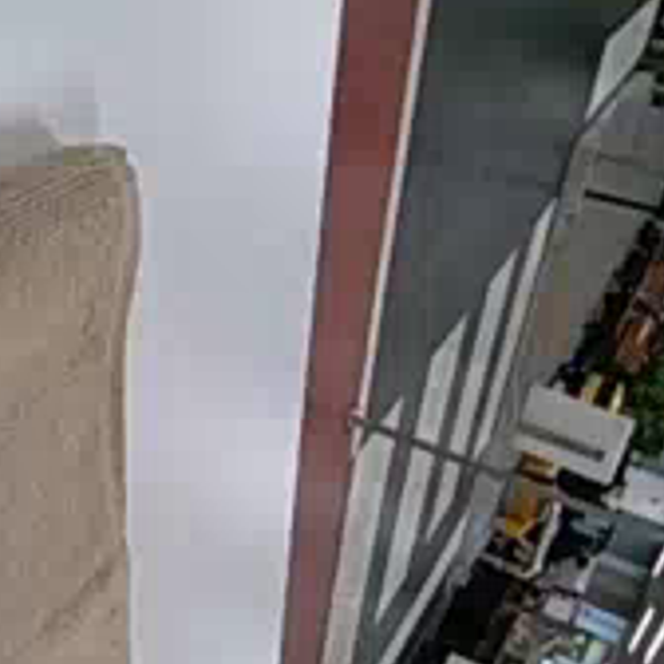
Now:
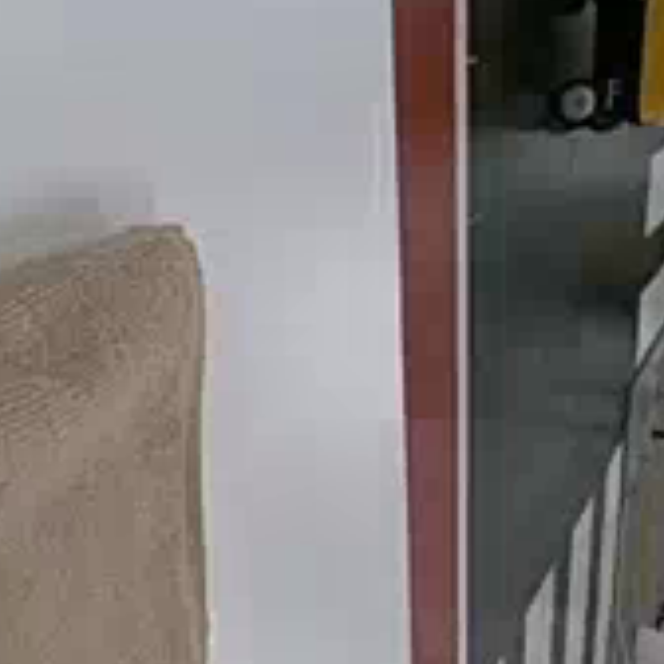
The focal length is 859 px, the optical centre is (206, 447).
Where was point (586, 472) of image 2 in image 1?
[515, 226]
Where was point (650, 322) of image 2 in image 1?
[608, 75]
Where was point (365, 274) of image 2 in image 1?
out of view
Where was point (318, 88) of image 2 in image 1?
out of view
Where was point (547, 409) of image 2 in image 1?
[489, 152]
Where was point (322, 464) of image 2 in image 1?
[231, 64]
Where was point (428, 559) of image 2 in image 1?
[345, 293]
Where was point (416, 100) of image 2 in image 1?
out of view
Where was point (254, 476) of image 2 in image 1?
[140, 48]
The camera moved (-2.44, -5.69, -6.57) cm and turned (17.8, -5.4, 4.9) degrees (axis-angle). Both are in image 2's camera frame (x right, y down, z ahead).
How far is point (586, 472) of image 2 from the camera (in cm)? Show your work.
Match in image 1: (515, 226)
Lens distortion: small
Corrected for the turn = (515, 226) rotated by (-17.8, 5.4, -4.9) degrees = (588, 465)
Parallax in y = 465 - 472 = -7 px, too small to triangulate
Depth ~ 518.6 cm
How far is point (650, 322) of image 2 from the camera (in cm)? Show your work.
Match in image 1: (608, 75)
Lens distortion: small
Corrected for the turn = (608, 75) rotated by (-17.8, 5.4, -4.9) degrees = (650, 319)
Parallax in y = 319 - 322 = -3 px, too small to triangulate
Depth ~ 652.6 cm
